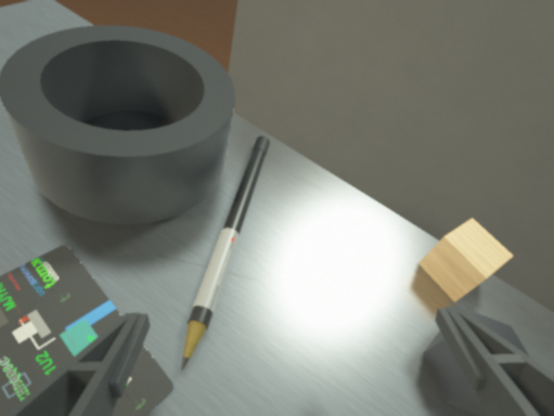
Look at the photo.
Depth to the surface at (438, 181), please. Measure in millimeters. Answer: about 533 millimeters
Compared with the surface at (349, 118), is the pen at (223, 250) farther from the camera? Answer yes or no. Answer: no
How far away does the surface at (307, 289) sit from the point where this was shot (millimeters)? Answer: about 190 millimeters
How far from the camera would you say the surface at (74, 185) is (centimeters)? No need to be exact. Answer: about 17 centimeters
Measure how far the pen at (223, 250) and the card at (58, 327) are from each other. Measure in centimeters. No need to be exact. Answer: about 8 centimeters
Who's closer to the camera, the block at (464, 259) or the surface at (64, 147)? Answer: the surface at (64, 147)
